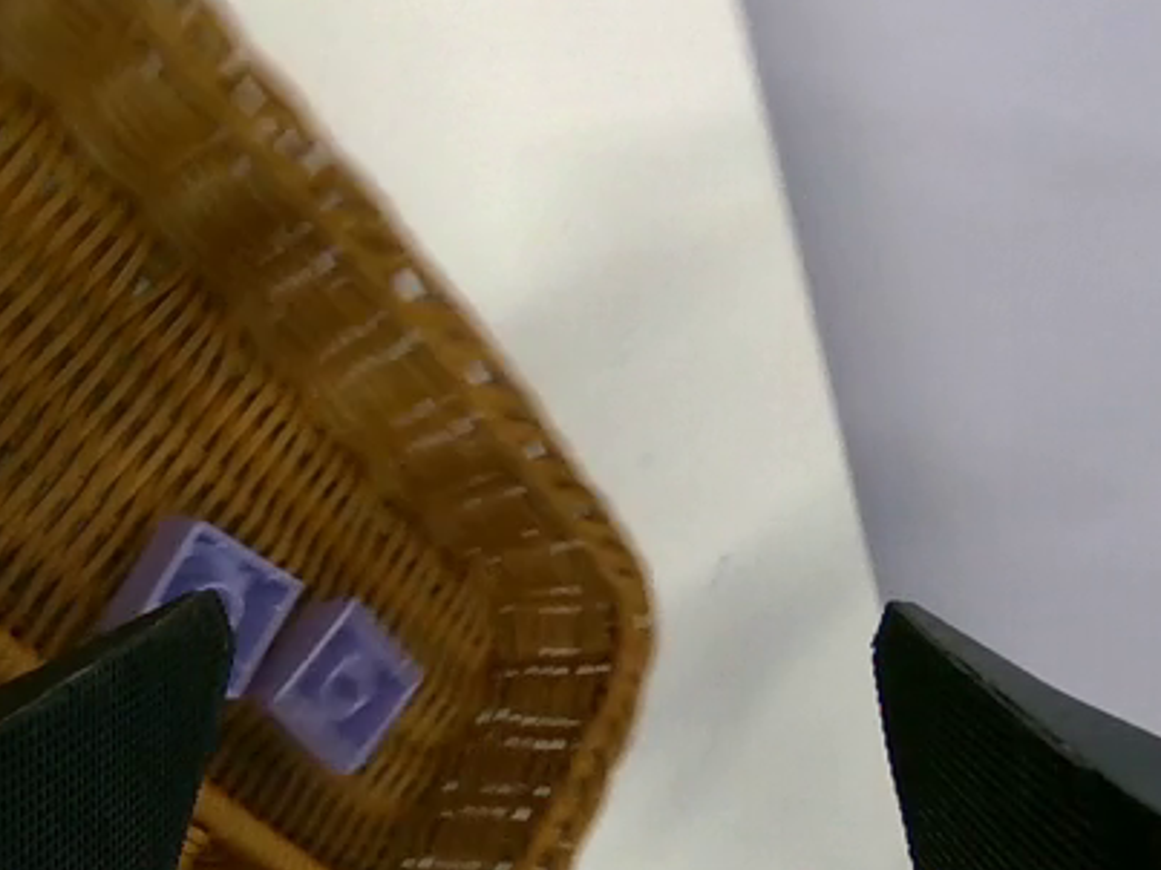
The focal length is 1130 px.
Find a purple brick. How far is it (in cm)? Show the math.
Pixel: (338, 678)
Edge pixels: (288, 732), (386, 634)
Size in the image = √((386 - 288)² + (732 - 634)²) = 139 px
Real size ≈ 3.5 cm
Distance = focal length · real size / size in the image = 1130 · 3.5 / 139 = 28.5 cm
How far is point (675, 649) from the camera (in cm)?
44.0
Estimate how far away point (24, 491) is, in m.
0.251
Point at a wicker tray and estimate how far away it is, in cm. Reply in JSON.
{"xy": [36, 286], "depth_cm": 25.4}
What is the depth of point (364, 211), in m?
0.261
